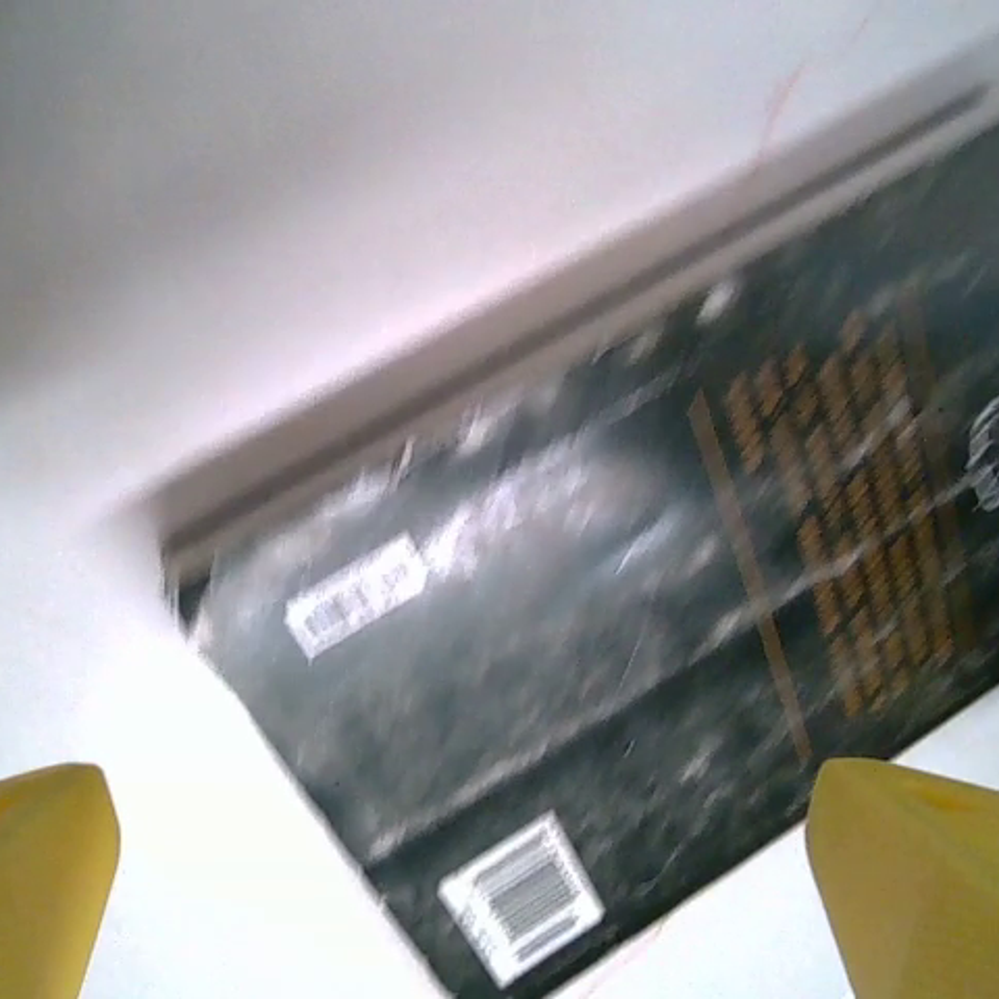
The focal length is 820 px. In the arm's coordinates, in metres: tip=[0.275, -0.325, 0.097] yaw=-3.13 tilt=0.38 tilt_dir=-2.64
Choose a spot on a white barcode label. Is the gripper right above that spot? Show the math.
White barcode label: at (523, 900)
Where the gripper would land: (344, 600)
Offset right in the picture ≈ 0.038 m
Offset up in the picture ≈ -0.082 m
Picture right, in the arm's axes = (cos(yaw), sin(yaw)) = (cos(-3.13), sin(-3.13)) = (-1.000, -0.012)
Picture up, in the arm's axes = (-sin(yaw), cos(yaw)) = (0.012, -1.000)
Move = offset right × picture right + offset up × picture up = 0.038 × (-1.000, -0.012) + (-0.082) × (0.012, -1.000) = (-0.039, 0.082) m
New position = tip + move = (0.275, -0.325) + (-0.039, 0.082) = (0.236, -0.243) m
Distance to move = √((-0.039)² + 0.082²) = 0.091 m
Lined up (within 0.02 m)? 0.091 ≥ 0.02, so no
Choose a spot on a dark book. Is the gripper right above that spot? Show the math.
Dark book: at (560, 656)
Where the gripper would land: (344, 600)
Offset right in the picture ≈ 0.044 m
Offset up in the picture ≈ -0.019 m
Picture right, in the arm's axes = (cos(yaw), sin(yaw)) = (cos(-3.13), sin(-3.13)) = (-1.000, -0.012)
Picture up, in the arm's axes = (-sin(yaw), cos(yaw)) = (0.012, -1.000)
Move = offset right × picture right + offset up × picture up = 0.044 × (-1.000, -0.012) + (-0.019) × (0.012, -1.000) = (-0.044, 0.018) m
New position = tip + move = (0.275, -0.325) + (-0.044, 0.018) = (0.231, -0.307) m
Distance to move = √((-0.044)² + 0.018²) = 0.048 m
Lined up (within 0.02 m)? 0.048 ≥ 0.02, so no
